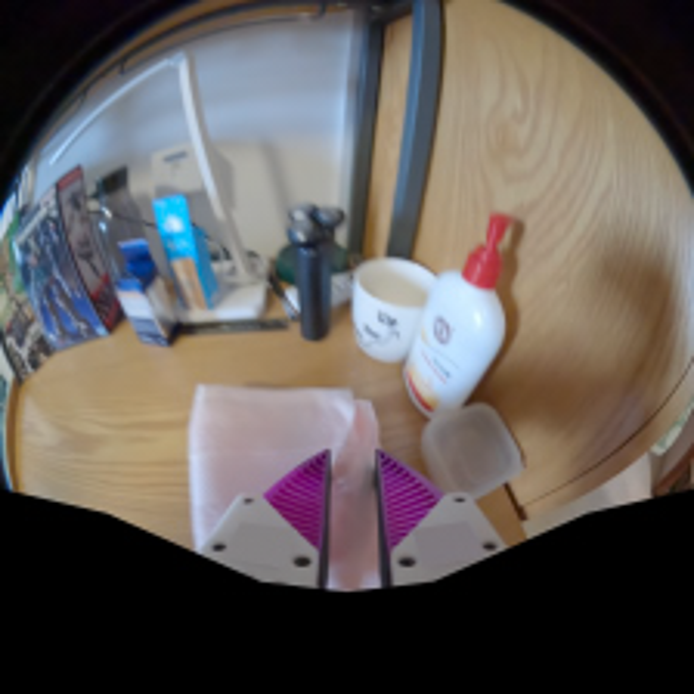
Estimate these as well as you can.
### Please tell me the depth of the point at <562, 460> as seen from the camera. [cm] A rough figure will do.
I'd estimate 15 cm.

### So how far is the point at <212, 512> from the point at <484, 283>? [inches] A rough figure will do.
Approximately 10 in.

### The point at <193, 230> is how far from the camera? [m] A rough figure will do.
I'd say 0.25 m.

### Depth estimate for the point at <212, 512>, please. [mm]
Roughly 153 mm from the viewpoint.

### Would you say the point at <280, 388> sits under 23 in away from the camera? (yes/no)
yes

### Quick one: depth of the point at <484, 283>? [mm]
About 165 mm.

